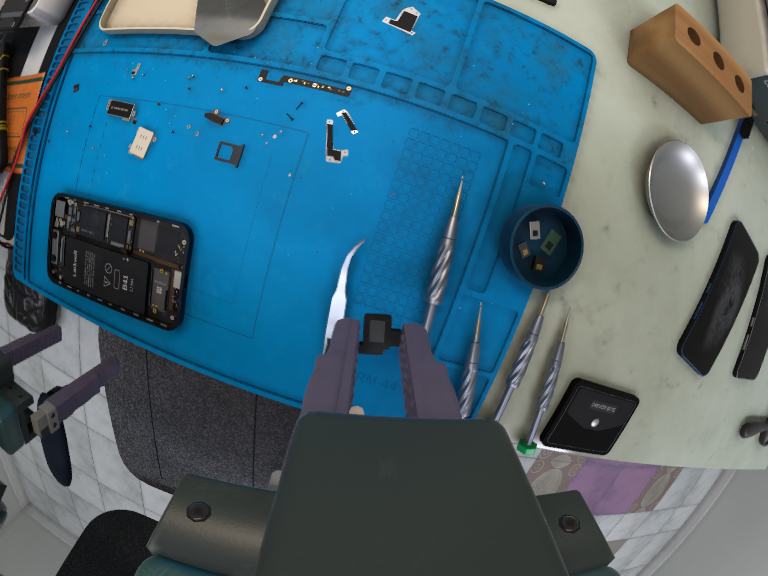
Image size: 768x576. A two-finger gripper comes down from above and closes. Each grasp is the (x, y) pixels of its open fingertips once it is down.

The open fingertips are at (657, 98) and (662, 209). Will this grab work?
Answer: No

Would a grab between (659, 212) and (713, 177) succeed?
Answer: No

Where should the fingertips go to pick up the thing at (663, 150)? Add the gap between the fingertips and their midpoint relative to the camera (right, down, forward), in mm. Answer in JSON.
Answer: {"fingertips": [[667, 134], [674, 246]], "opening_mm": 90, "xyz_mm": [228, -77, 202]}

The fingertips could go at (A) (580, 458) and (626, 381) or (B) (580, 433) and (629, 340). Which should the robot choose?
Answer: A

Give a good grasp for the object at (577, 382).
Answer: [[567, 455], [611, 377]]

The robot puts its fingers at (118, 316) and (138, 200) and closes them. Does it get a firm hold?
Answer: Yes

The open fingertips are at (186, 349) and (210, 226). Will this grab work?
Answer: No

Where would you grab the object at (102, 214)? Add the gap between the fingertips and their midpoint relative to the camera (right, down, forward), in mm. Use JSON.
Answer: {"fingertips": [[105, 311], [116, 195]], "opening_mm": 90, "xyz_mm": [-204, -24, 202]}

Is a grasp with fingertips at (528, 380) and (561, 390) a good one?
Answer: Yes

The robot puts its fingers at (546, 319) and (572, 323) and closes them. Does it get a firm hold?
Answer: No

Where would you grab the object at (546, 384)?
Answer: [[526, 386], [562, 389]]

